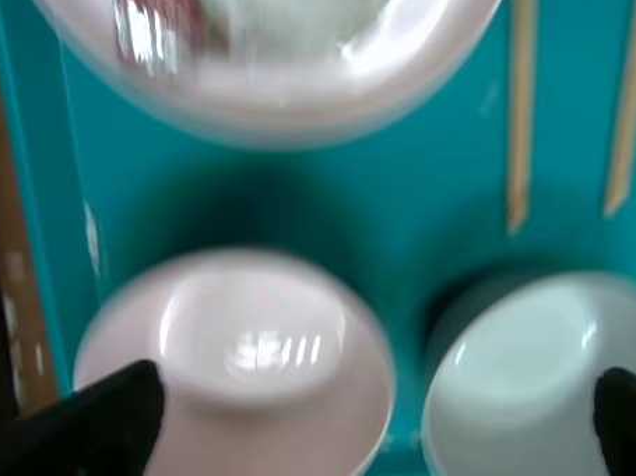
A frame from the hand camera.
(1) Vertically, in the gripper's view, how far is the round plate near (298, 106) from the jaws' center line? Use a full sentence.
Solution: Viewed through the wrist-mounted camera, the round plate near (298, 106) is displaced vertically from the gripper's boresight by 1.3 inches up.
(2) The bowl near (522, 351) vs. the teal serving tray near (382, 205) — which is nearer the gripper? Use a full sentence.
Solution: Of the bowl near (522, 351) and the teal serving tray, the fingers are closer to the teal serving tray.
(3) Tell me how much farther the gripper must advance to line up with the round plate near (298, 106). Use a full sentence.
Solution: For the fingertips to be even with the round plate near (298, 106), the arm must advance 5.1 inches.
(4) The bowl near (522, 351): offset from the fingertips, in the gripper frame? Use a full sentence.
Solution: The TCP reaches the bowl near (522, 351) after a tool-frame translation of 3.0 inches right, 3.7 inches down and 4.6 inches forward.
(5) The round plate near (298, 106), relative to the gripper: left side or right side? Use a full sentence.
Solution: Horizontally, the round plate near (298, 106) is offset from the gripper to the left.
